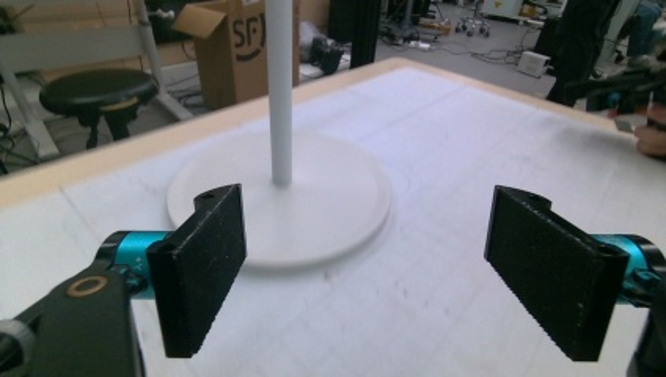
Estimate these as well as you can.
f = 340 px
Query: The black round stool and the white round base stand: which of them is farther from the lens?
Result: black round stool
